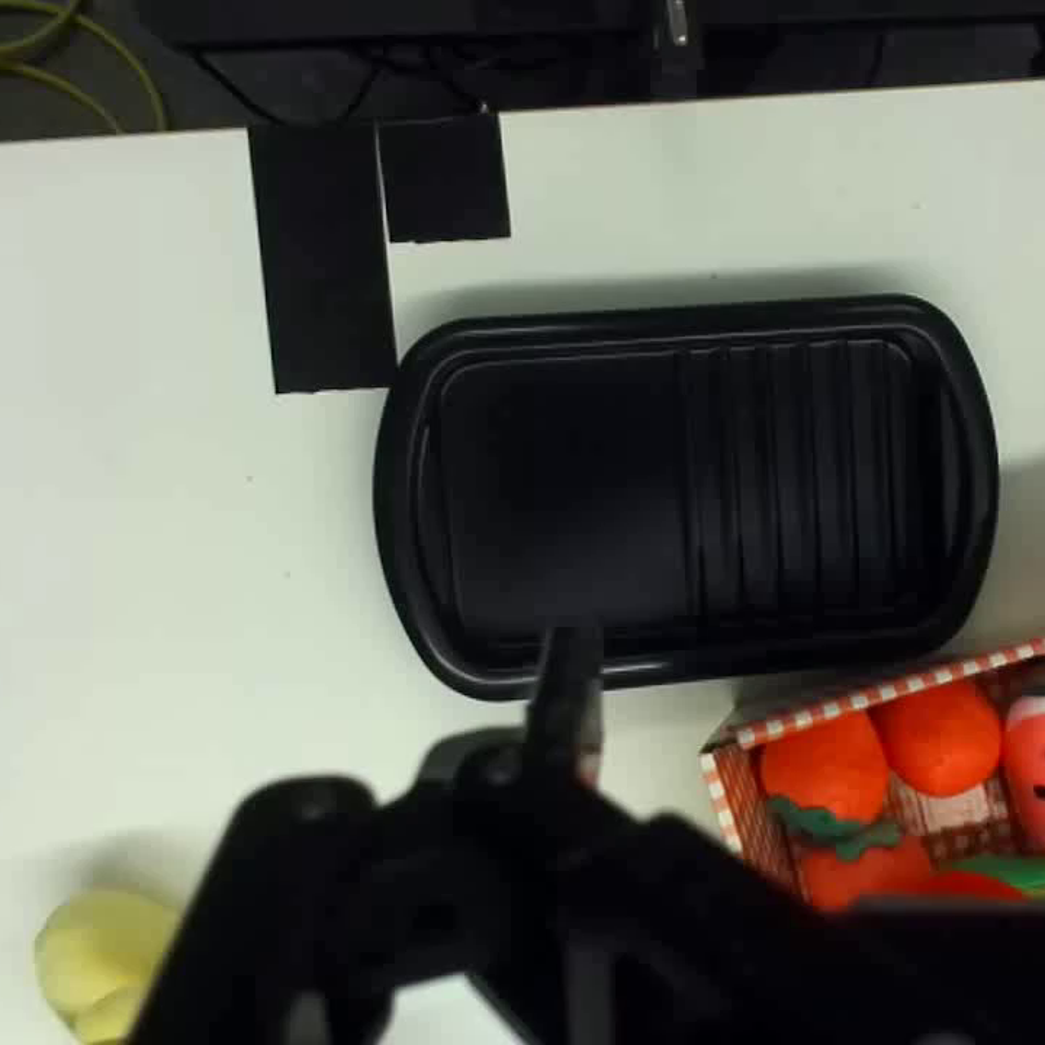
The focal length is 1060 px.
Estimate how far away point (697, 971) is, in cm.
8.1
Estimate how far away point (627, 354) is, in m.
0.45
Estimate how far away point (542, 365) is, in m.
0.45
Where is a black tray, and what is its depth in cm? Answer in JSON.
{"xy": [688, 494], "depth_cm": 46.6}
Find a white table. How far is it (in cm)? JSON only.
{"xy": [77, 363], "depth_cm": 42.6}
